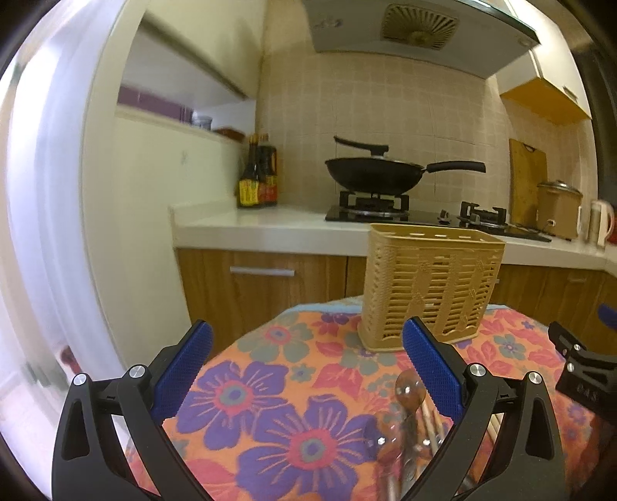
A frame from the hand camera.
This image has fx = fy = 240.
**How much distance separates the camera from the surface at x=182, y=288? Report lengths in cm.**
53.9

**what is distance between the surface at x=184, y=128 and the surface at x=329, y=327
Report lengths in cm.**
56.1

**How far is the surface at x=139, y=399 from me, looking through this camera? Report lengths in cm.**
4.8

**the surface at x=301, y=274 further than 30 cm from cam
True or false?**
True

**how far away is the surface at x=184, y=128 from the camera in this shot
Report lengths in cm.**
47.4

